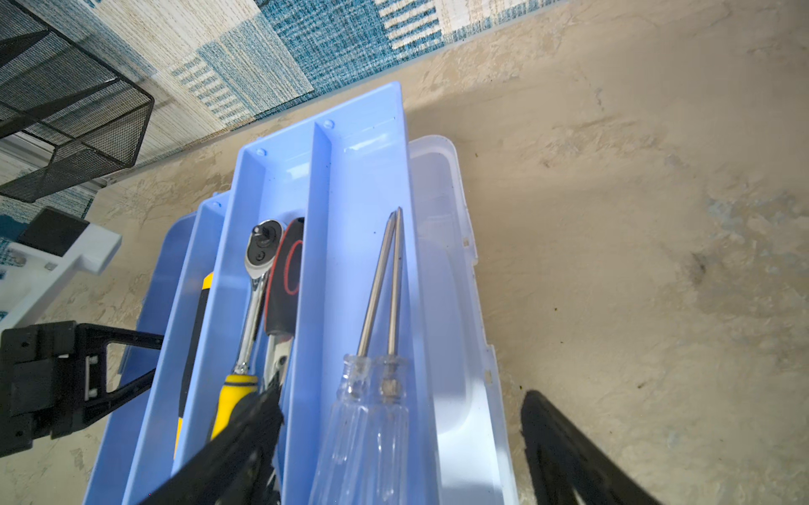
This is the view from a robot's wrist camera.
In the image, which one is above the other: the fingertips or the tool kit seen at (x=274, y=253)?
the tool kit seen at (x=274, y=253)
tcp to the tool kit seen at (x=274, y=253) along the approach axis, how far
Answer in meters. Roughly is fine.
0.08
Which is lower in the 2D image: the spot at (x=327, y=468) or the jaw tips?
the spot at (x=327, y=468)
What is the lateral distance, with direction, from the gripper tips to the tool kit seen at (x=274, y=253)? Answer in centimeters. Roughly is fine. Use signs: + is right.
-7
